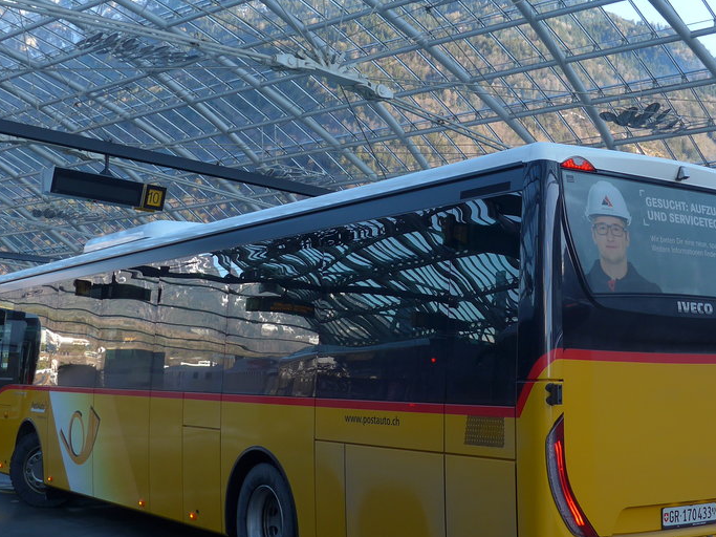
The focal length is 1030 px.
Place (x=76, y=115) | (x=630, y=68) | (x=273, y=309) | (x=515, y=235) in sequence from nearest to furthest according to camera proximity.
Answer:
(x=515, y=235), (x=273, y=309), (x=630, y=68), (x=76, y=115)

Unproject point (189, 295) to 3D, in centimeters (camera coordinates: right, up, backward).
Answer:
(-167, -26, -1053)

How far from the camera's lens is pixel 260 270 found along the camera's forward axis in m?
9.31

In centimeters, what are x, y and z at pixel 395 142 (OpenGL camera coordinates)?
(144, 479, -3908)

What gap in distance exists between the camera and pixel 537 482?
6136 millimetres

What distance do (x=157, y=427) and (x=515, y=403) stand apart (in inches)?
217

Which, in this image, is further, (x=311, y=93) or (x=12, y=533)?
(x=311, y=93)

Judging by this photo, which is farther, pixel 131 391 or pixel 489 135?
pixel 489 135

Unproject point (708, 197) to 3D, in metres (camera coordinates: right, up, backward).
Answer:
(2.49, 0.50, -7.18)

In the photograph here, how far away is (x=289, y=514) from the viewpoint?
28.2 feet

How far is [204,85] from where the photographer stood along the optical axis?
40.2 meters

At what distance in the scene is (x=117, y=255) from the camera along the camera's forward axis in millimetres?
12159

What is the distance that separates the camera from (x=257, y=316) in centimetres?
929

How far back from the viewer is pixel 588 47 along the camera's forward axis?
3038 cm

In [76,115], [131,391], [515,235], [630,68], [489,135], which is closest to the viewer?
[515,235]

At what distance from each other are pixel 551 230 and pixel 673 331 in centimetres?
119

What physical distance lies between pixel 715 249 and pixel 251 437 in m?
4.33

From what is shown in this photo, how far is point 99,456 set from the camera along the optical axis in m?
12.1

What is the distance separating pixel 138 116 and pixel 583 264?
39.8m

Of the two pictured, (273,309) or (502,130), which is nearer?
(273,309)

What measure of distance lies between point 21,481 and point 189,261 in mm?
5430

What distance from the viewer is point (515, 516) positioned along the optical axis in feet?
20.5

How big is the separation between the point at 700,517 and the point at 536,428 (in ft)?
5.00
